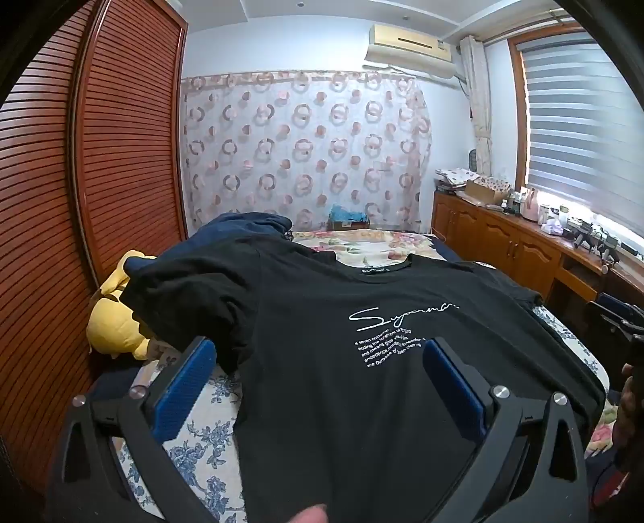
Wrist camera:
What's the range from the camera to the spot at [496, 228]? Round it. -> roughly 1.4 m
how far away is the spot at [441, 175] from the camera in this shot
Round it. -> roughly 2.0 m
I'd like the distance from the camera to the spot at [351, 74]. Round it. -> roughly 1.7 m
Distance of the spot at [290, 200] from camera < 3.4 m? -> yes
